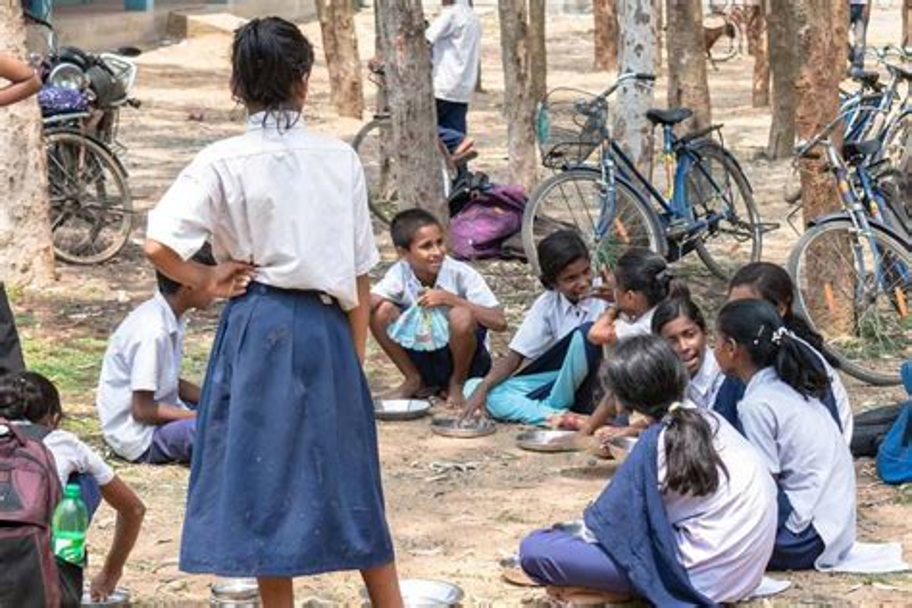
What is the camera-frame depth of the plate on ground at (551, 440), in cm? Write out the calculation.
Opposite edges: (515, 439), (580, 442)
Physical size across the view ≈ 24.2 cm
Apparent size = √((580 − 515)² + (442 − 439)²) = 65 px
Focal length ≈ 3000 px
Depth = focal length × physical size / apparent size = 3000 × 24.2 / 65 = 1116.9 cm
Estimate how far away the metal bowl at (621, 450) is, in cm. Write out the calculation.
Opposite edges: (609, 442), (636, 442)
Physical size across the view ≈ 9.1 cm
Apparent size = 636 − 609 = 27 px
Depth = focal length × physical size / apparent size = 3000 × 9.1 / 27 = 1011.1 cm
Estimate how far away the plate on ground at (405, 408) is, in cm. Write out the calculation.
Opposite edges: (374, 409), (430, 409)
Physical size across the view ≈ 22.5 cm
Apparent size = 430 − 374 = 56 px
Depth = focal length × physical size / apparent size = 3000 × 22.5 / 56 = 1205.4 cm
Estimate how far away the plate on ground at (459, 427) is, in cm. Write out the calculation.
Opposite edges: (431, 427), (495, 427)
Physical size across the view ≈ 25.0 cm
Apparent size = 495 − 431 = 64 px
Depth = focal length × physical size / apparent size = 3000 × 25.0 / 64 = 1171.9 cm
